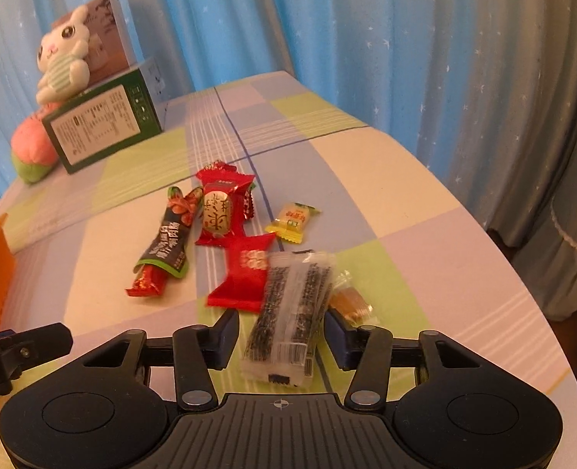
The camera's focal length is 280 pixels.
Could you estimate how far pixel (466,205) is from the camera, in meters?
0.985 meters
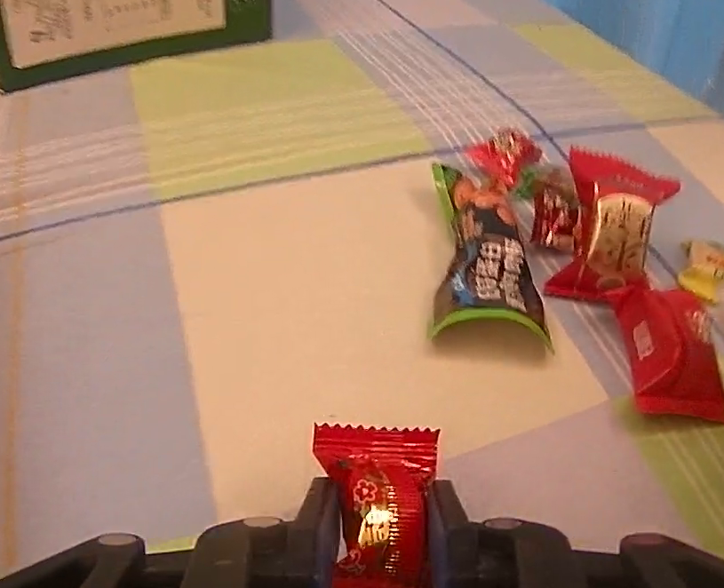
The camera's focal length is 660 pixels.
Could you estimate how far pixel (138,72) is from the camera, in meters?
0.425 meters
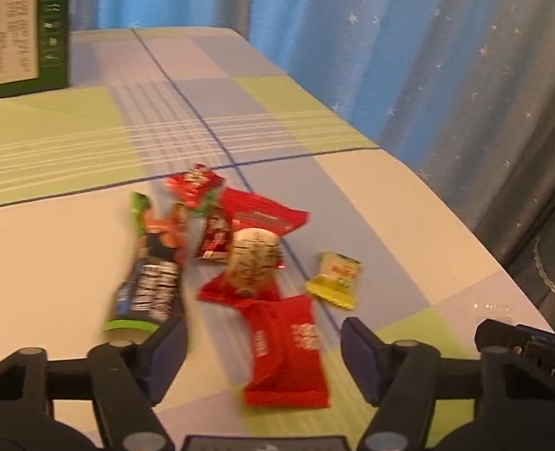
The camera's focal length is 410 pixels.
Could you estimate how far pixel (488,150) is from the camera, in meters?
0.959 meters
